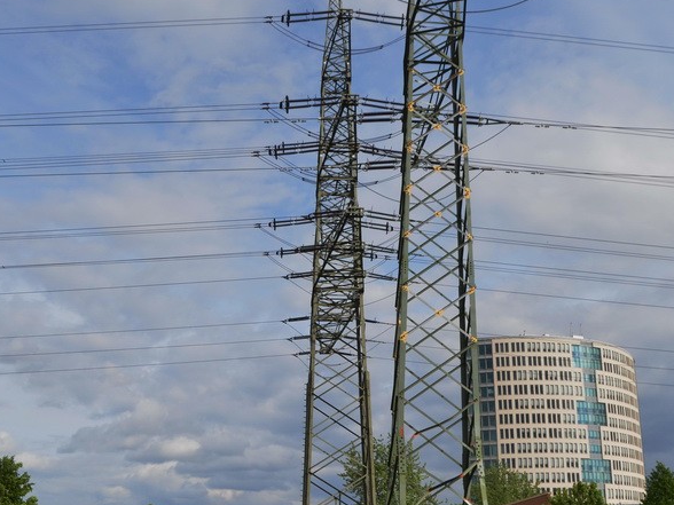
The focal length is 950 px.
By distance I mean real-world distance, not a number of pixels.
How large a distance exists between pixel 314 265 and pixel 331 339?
3055mm

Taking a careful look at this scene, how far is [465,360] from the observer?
21.5m

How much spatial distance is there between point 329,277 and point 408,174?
14.2 m

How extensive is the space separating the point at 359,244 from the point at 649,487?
126ft

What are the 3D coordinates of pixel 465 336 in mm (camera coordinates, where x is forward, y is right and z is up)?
(21349, 2893, -1882)

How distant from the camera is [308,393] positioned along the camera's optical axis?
115 feet

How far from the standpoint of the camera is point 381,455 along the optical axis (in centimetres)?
6558

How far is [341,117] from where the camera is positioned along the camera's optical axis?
3687 centimetres

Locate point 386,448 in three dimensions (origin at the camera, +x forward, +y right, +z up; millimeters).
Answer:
(66469, 3487, -13754)

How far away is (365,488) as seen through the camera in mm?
36419

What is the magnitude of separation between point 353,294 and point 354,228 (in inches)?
101

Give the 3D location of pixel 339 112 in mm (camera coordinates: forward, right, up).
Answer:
(36750, 105, 5406)

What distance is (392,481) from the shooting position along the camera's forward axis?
20252mm

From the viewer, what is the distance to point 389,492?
20.8 m

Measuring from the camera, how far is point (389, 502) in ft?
67.3

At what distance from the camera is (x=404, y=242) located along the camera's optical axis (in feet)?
71.9

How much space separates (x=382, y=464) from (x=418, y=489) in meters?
6.68
